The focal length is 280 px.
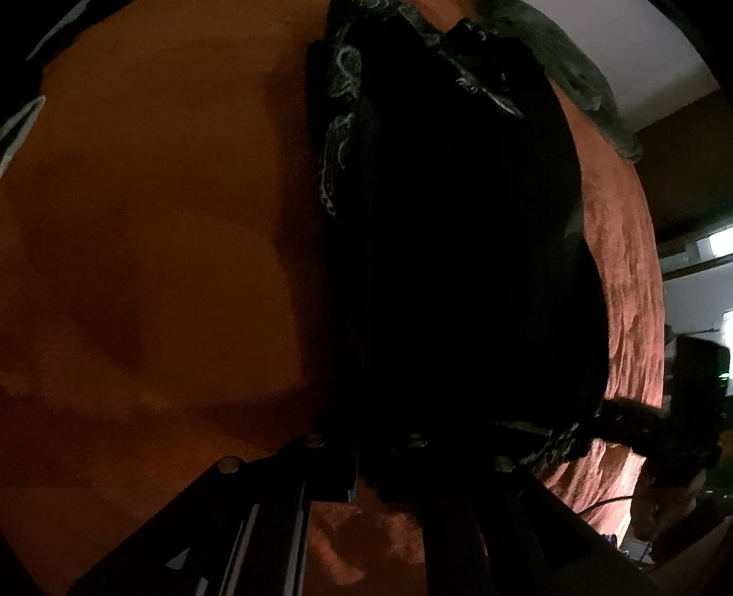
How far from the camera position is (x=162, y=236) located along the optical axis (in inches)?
4.52

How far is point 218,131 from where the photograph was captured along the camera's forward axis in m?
0.129

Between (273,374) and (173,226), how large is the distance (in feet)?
0.305

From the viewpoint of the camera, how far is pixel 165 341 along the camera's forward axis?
112 millimetres

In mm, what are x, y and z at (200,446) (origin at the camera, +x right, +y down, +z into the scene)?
(-81, 68, 110)

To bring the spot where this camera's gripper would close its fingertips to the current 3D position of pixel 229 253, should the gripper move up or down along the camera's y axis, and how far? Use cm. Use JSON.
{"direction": "up", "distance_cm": 6.2}

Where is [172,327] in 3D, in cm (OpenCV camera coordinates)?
(-9.3, 0.9, 11.4)

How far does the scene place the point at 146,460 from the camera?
0.098m

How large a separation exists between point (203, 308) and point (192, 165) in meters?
0.083

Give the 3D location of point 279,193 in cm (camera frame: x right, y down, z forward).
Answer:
(-4.6, -6.2, 14.0)

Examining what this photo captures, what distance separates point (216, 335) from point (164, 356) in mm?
30

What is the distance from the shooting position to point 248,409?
4.81 inches

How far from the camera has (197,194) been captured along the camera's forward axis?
123mm

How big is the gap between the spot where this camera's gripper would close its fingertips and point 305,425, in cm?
3.8

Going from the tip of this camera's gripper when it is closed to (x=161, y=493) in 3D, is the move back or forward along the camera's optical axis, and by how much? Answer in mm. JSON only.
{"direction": "back", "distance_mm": 34}

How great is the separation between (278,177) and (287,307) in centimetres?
7.3

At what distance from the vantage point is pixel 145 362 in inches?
4.19

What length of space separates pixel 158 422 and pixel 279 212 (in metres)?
0.126

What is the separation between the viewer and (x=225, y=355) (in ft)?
0.400

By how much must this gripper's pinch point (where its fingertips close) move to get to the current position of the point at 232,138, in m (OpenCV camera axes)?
(-0.078, -0.135, 0.001)

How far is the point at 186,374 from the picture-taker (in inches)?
4.48
